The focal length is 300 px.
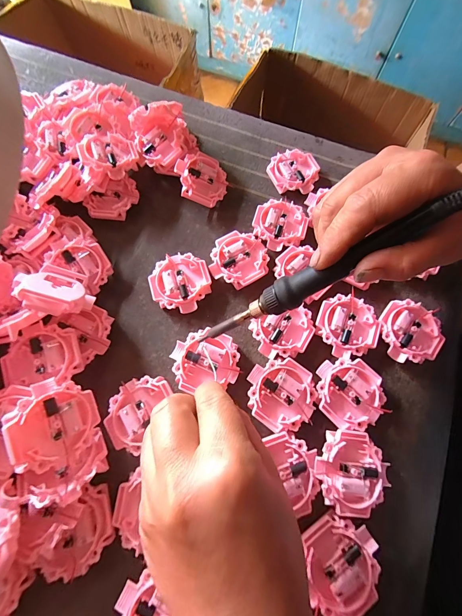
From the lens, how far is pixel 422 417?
25.3cm

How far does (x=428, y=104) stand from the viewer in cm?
57.0

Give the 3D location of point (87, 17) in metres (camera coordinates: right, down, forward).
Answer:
(-0.352, -0.715, 0.674)

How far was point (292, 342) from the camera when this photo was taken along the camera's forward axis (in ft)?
0.841

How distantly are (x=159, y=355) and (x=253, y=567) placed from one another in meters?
0.161

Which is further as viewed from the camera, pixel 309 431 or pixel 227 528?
pixel 309 431

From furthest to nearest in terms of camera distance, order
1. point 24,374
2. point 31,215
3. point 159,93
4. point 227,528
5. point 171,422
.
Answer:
point 159,93
point 31,215
point 24,374
point 171,422
point 227,528

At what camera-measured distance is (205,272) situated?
27.4 cm

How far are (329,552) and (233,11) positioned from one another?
1420 mm

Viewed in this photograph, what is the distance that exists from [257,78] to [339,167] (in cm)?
53.5

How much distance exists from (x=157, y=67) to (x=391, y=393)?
0.921 metres

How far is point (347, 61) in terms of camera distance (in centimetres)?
98.2

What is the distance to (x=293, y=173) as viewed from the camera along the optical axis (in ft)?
0.977

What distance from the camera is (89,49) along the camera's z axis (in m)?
0.742

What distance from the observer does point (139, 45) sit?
2.282ft

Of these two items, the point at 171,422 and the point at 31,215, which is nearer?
the point at 171,422

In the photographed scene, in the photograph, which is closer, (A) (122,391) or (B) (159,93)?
(A) (122,391)

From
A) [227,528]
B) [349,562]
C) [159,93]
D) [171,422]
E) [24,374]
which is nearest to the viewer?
[227,528]

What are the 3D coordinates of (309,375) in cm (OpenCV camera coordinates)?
(6.4, 5.2, 25.0)

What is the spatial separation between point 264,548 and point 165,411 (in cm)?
7.6

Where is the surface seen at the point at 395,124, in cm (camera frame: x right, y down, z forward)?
(39.1, -43.9, 64.4)

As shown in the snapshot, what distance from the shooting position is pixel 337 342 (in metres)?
0.254

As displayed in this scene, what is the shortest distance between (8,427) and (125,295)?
0.406 feet
